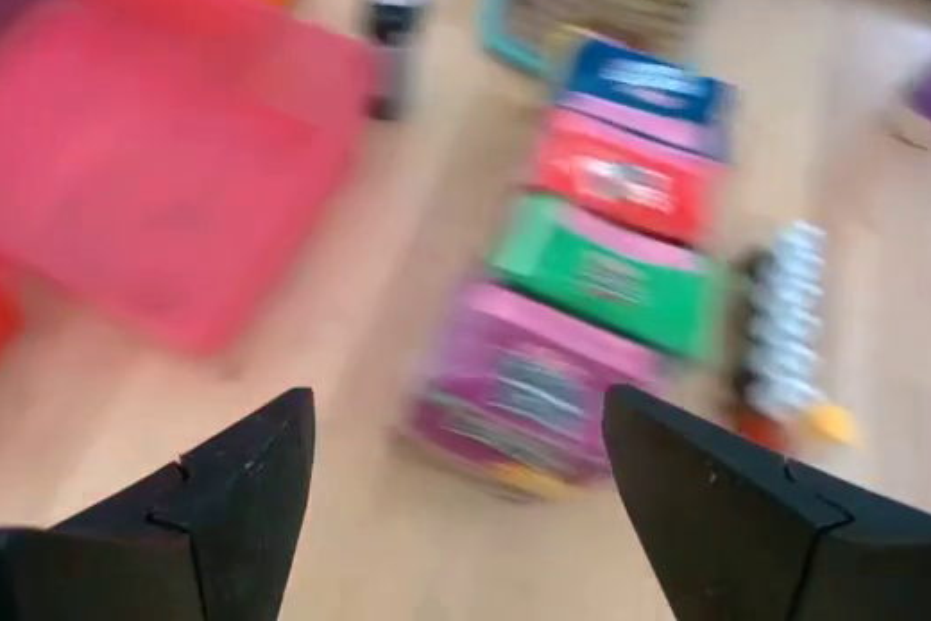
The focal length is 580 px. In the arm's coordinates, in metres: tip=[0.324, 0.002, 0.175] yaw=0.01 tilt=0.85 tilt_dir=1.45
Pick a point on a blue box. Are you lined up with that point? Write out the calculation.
Blue box: at (645, 85)
Going straight down, the gripper lands at: (371, 527)
Error right in the image ≈ 0.100 m
Error up in the image ≈ 0.159 m
Image right, in the arm's axes = (cos(yaw), sin(yaw)) = (cos(0.01), sin(0.01)) = (1.000, 0.010)
Image up, in the arm's axes = (-sin(yaw), cos(yaw)) = (-0.010, 1.000)
Move = error right * image right + error up * image up = 0.100 * (1.000, 0.010) + 0.159 * (-0.010, 1.000) = (0.098, 0.160) m
New position = tip + move = (0.324, 0.002) + (0.098, 0.160) = (0.422, 0.162) m
Distance to move = sqrt(0.098^2 + 0.160^2) = 0.188 m
Lined up (within 0.02 m)? 0.188 >= 0.02, so no
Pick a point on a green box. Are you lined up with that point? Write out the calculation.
Green box: at (607, 271)
Going straight down, the gripper lands at: (371, 527)
Error right in the image ≈ 0.070 m
Error up in the image ≈ 0.069 m
Image right, in the arm's axes = (cos(yaw), sin(yaw)) = (cos(0.01), sin(0.01)) = (1.000, 0.010)
Image up, in the arm's axes = (-sin(yaw), cos(yaw)) = (-0.010, 1.000)
Move = error right * image right + error up * image up = 0.070 * (1.000, 0.010) + 0.069 * (-0.010, 1.000) = (0.069, 0.070) m
New position = tip + move = (0.324, 0.002) + (0.069, 0.070) = (0.393, 0.072) m
Distance to move = sqrt(0.069^2 + 0.070^2) = 0.098 m
Lined up (within 0.02 m)? 0.098 >= 0.02, so no
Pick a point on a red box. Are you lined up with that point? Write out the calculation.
Red box: at (625, 174)
Going straight down, the gripper lands at: (371, 527)
Error right in the image ≈ 0.082 m
Error up in the image ≈ 0.110 m
Image right, in the arm's axes = (cos(yaw), sin(yaw)) = (cos(0.01), sin(0.01)) = (1.000, 0.010)
Image up, in the arm's axes = (-sin(yaw), cos(yaw)) = (-0.010, 1.000)
Move = error right * image right + error up * image up = 0.082 * (1.000, 0.010) + 0.110 * (-0.010, 1.000) = (0.081, 0.111) m
New position = tip + move = (0.324, 0.002) + (0.081, 0.111) = (0.405, 0.113) m
Distance to move = sqrt(0.081^2 + 0.111^2) = 0.137 m
Lined up (within 0.02 m)? 0.137 >= 0.02, so no
